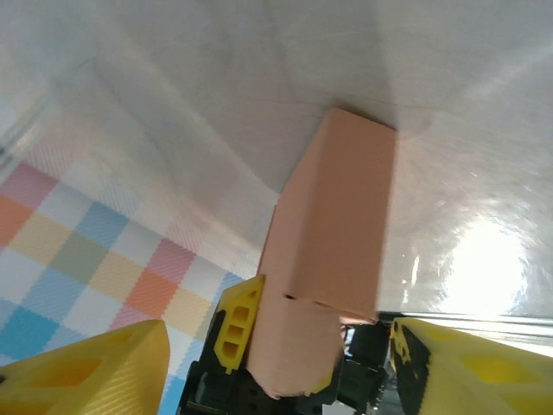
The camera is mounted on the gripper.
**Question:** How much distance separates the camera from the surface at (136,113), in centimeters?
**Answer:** Around 29.6 cm

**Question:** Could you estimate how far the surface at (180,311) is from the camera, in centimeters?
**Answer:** Around 78.0 cm

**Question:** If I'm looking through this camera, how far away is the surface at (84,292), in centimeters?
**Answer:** Around 72.4 cm

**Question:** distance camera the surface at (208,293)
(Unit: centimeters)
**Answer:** Around 81.0 cm

